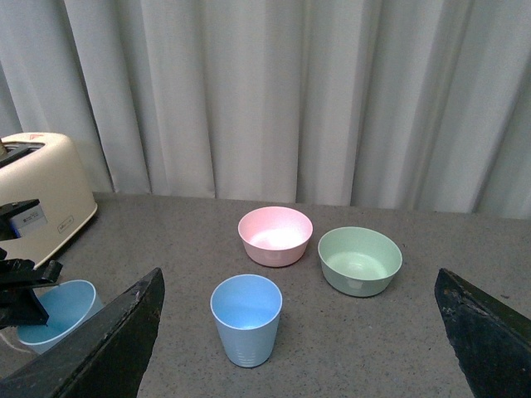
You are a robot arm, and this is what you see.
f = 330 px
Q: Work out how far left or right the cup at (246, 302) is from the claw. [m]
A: left 0.033 m
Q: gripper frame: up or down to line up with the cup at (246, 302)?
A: down
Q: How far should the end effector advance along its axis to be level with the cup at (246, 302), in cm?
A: 21.1 cm
